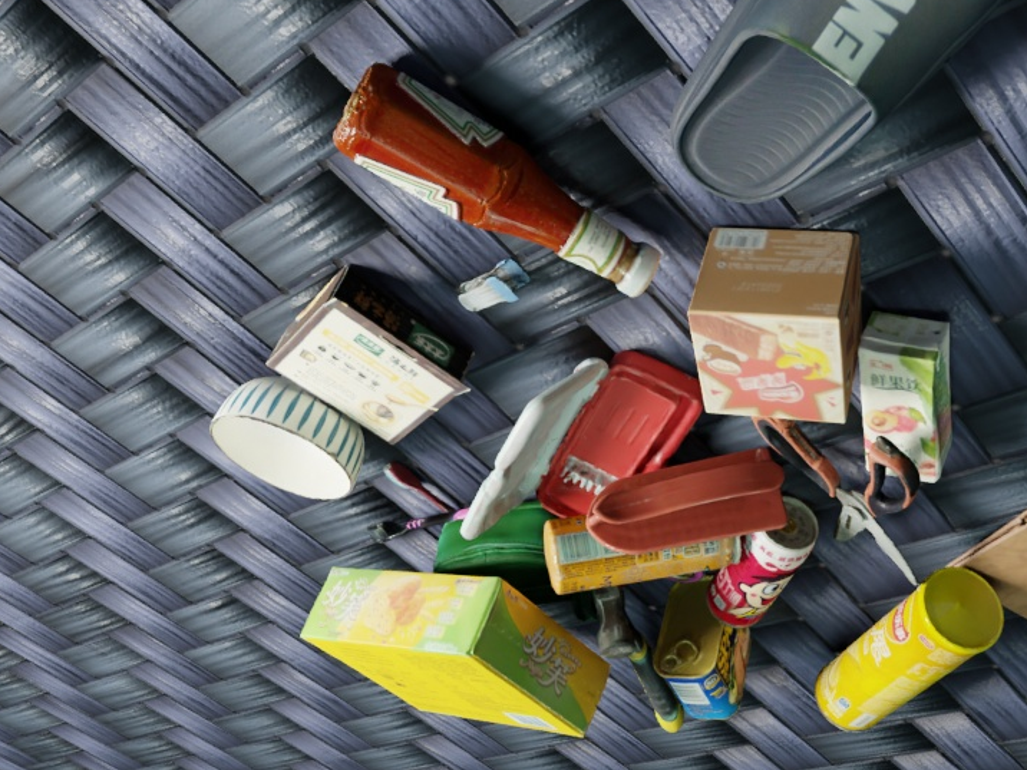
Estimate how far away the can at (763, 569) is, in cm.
106.1
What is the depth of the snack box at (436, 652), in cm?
109.1
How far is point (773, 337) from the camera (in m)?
0.787
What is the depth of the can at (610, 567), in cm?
101.6
